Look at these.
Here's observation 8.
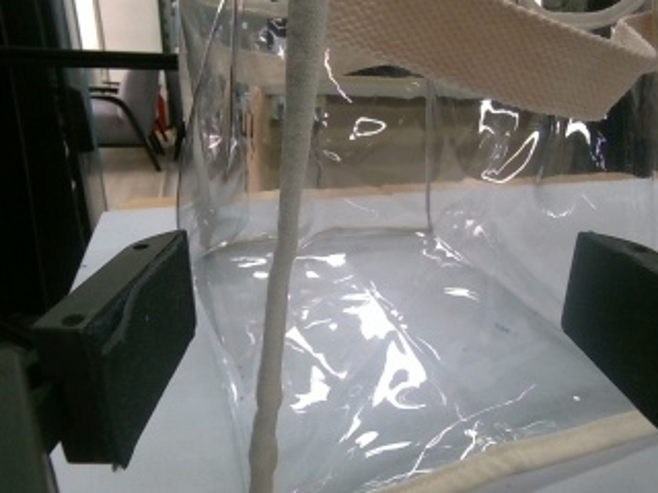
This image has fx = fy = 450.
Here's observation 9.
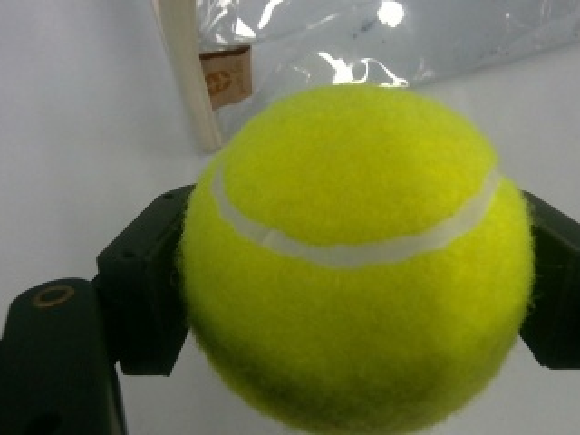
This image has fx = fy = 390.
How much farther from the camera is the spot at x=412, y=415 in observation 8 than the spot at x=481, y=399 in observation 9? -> 0.037 meters
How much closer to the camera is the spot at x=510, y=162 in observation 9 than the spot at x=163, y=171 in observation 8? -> 2.511 meters
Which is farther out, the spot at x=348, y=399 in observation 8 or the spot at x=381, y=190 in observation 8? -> The spot at x=381, y=190 in observation 8
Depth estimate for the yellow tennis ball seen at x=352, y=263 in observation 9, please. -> Around 0.061 meters
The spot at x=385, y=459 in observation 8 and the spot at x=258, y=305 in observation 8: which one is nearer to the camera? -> The spot at x=385, y=459 in observation 8
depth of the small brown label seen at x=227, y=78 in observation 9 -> Around 0.137 meters
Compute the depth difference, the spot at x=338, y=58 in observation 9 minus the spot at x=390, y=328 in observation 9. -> Around 0.117 meters
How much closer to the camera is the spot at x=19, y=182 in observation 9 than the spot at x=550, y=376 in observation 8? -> 0.041 meters
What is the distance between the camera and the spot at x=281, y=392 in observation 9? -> Around 0.063 meters
